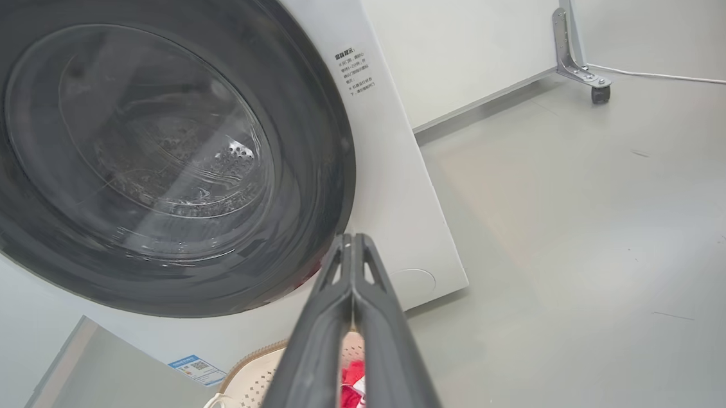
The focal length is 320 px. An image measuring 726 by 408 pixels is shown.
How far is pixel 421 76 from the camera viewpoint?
99.0 centimetres

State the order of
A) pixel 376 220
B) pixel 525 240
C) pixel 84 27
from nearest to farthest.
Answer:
1. pixel 84 27
2. pixel 376 220
3. pixel 525 240

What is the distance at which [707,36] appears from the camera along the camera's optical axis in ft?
2.97

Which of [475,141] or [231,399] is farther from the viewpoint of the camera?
[475,141]

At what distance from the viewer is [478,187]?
847 mm

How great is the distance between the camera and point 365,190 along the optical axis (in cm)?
44.3

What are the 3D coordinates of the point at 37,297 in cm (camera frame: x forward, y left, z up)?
(99.6, 108.4, -30.6)

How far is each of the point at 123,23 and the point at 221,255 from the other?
285mm

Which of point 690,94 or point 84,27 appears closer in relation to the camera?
point 84,27

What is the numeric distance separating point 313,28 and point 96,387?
1.21 metres

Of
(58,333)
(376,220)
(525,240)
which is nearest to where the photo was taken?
(376,220)

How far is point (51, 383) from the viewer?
93.1cm

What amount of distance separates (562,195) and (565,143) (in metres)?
0.21

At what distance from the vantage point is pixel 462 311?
573 mm

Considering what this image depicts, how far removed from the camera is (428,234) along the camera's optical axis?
49.9 cm

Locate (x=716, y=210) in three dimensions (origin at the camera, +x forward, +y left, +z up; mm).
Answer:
(508, -603, -8)

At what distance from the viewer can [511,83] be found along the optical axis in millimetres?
1024

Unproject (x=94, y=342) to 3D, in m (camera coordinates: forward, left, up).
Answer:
(1.118, 1.008, -0.516)

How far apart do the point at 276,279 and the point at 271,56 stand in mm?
287

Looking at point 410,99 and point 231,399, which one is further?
point 410,99

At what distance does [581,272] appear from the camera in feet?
1.75

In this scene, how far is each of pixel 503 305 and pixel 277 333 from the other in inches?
16.22

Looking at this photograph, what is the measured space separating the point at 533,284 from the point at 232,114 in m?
0.55
